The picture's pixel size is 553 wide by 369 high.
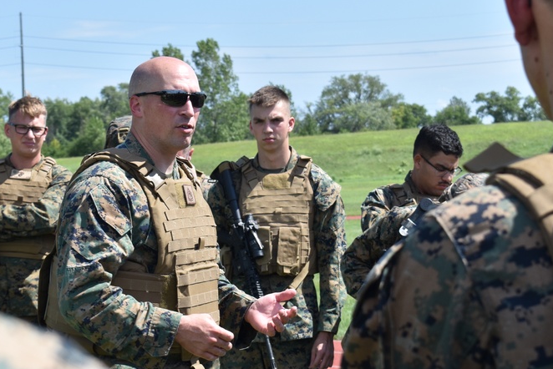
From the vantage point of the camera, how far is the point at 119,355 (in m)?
3.58

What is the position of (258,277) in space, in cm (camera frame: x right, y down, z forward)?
(-13, 67, 565)

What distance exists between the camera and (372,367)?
1.81 metres

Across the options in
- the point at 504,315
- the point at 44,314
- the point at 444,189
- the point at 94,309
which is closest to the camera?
the point at 504,315

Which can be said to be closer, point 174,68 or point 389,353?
point 389,353

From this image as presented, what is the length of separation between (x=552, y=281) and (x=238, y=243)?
4.10m

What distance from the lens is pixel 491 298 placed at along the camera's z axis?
1.67 meters

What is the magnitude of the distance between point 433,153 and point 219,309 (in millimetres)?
2207

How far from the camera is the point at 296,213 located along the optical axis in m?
5.79

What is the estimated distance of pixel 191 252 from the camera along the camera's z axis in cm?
386

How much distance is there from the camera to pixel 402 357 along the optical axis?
68.4 inches

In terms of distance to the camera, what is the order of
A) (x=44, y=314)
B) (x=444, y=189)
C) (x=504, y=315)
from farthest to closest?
(x=444, y=189) > (x=44, y=314) > (x=504, y=315)

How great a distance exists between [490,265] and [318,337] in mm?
4079

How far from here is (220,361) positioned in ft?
18.7

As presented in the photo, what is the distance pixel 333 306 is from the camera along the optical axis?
5.71 m

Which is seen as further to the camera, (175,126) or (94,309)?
(175,126)

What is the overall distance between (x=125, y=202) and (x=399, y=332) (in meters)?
2.15

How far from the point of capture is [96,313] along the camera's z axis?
3.44 metres

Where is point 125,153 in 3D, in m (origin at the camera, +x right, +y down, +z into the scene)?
(-0.75, -0.16, 3.89)

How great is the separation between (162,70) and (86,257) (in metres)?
1.22

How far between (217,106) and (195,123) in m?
75.2

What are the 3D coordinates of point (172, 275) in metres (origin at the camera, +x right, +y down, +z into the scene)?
(-0.50, 0.44, 3.78)
